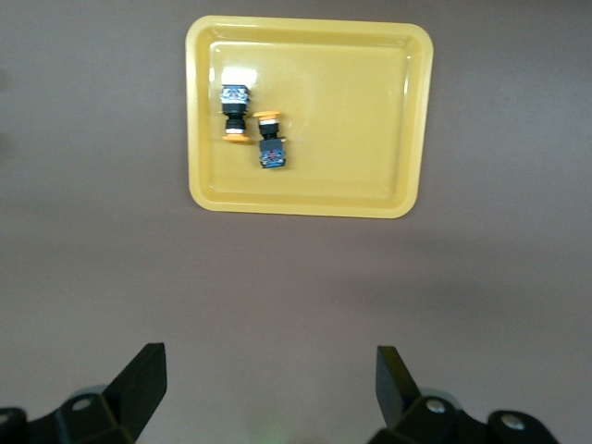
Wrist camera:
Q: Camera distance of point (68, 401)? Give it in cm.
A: 10.6 cm.
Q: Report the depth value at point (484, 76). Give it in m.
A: 0.511 m.
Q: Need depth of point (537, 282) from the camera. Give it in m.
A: 0.578 m.
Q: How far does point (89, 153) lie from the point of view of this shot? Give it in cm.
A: 54.4 cm.
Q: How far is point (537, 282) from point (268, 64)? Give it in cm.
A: 54.6 cm.
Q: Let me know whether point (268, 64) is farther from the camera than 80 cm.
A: No.
